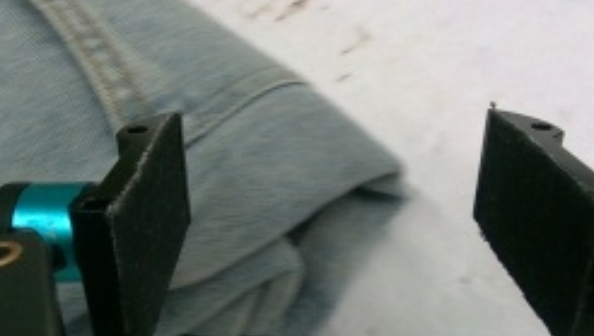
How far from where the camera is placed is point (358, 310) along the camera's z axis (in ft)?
0.447

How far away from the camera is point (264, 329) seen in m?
0.133

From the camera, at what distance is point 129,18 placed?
13.3 centimetres

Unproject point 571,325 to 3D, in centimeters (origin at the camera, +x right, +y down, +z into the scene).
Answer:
(4.1, 2.3, 7.8)

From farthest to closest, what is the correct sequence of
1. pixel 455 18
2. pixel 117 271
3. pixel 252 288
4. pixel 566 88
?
1. pixel 455 18
2. pixel 566 88
3. pixel 252 288
4. pixel 117 271

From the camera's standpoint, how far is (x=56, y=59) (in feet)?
0.415

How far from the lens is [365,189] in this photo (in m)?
0.156

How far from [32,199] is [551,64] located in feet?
0.514

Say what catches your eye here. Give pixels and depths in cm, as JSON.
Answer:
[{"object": "shorts", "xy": [264, 165], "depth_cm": 11.6}]

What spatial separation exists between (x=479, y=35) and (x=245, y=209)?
0.115 m

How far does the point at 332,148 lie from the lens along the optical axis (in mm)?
121

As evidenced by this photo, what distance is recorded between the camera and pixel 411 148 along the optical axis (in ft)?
0.529

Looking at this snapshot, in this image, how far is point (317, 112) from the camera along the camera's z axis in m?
0.125

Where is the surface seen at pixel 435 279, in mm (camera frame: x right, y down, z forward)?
(36, 29, 137)

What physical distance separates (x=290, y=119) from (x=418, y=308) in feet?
0.191

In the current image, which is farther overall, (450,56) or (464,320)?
(450,56)

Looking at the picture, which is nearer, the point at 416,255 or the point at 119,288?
the point at 119,288

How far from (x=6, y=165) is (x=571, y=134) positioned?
0.151 metres
